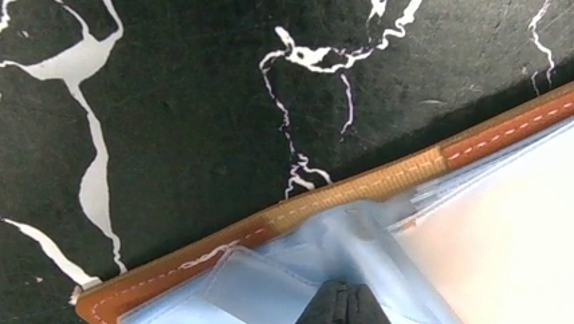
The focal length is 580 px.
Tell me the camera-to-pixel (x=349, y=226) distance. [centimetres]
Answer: 13.2 cm
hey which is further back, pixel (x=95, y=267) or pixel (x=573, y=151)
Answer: Pixel (x=95, y=267)
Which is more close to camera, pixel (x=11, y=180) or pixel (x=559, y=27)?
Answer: Pixel (x=559, y=27)
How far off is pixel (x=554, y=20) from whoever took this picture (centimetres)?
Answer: 10.5 cm
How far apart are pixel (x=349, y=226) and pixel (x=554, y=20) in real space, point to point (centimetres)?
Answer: 6.0 cm
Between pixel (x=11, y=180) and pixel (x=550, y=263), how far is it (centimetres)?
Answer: 12.8 cm
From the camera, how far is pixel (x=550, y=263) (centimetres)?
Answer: 14.0 cm
